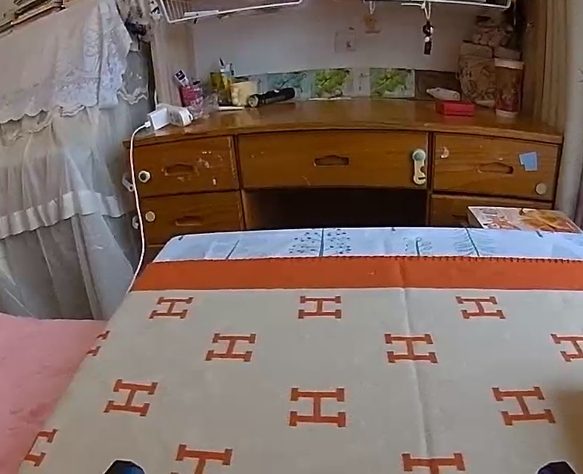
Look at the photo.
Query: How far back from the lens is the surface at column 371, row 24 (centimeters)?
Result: about 147.3 centimeters
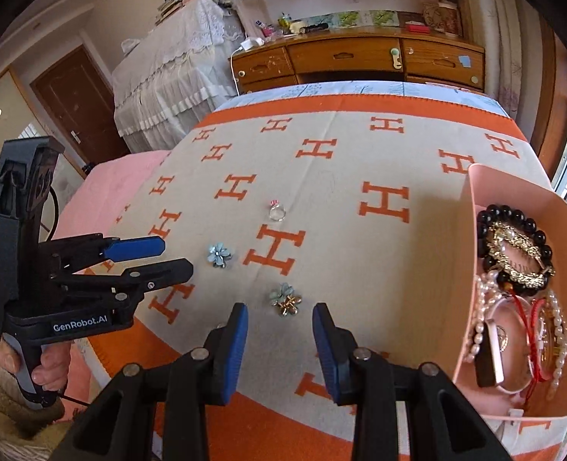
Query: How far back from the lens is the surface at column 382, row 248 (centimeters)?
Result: about 17.1 centimeters
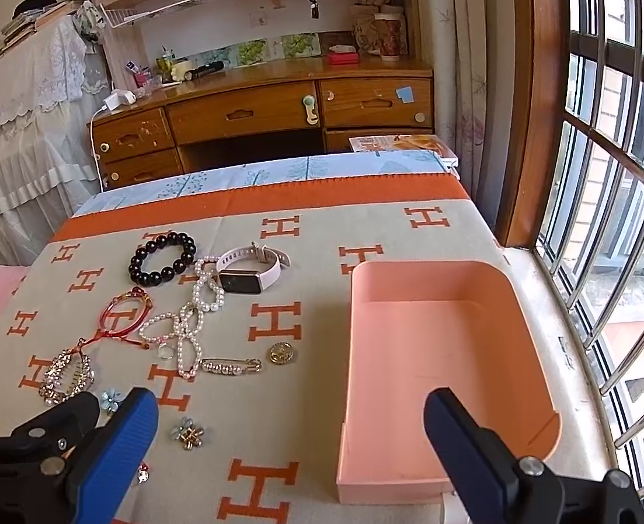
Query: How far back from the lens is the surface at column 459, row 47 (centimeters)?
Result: about 81.6 centimeters
